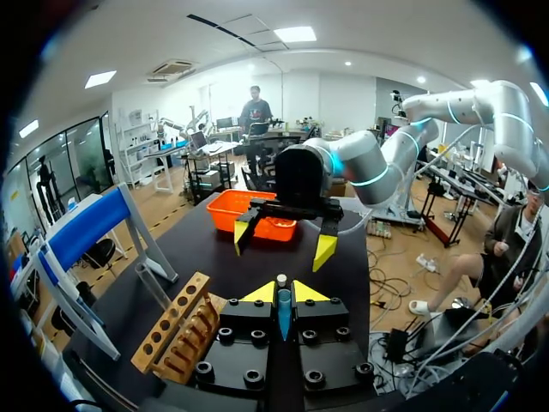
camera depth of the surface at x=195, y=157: 1.772 metres
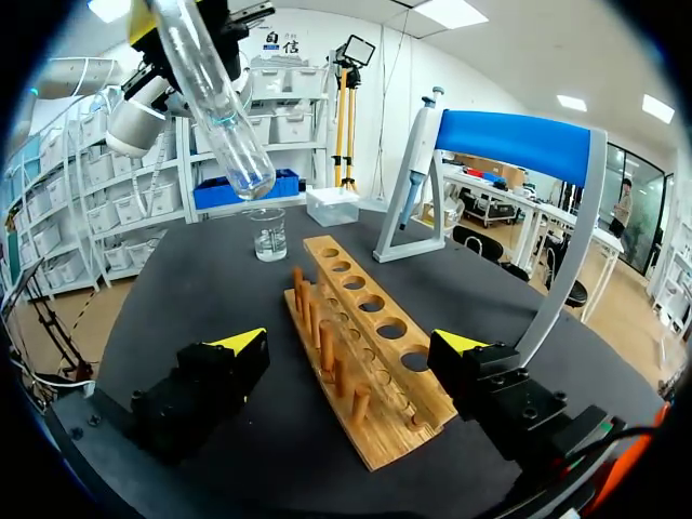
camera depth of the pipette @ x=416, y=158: 0.291 metres
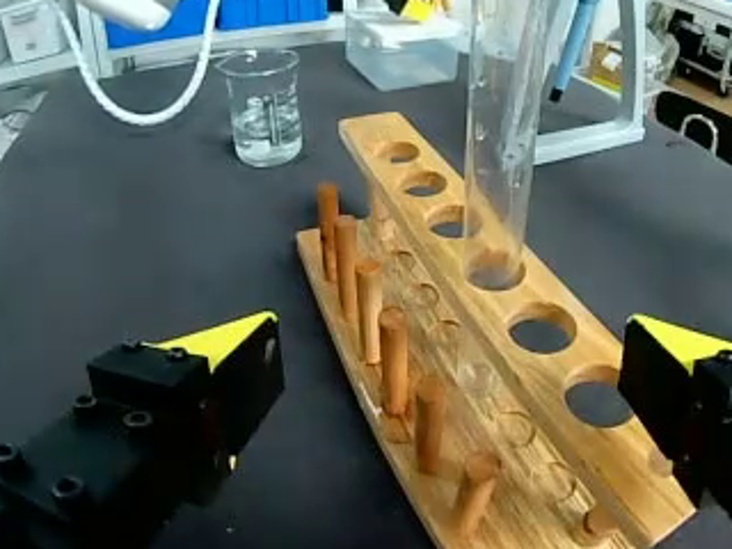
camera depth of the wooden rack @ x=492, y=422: 0.196 metres
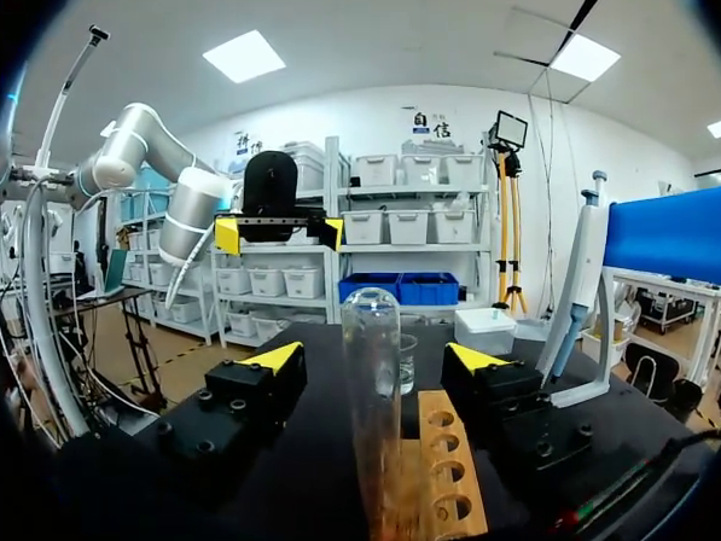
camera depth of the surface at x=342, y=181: 2.040 metres
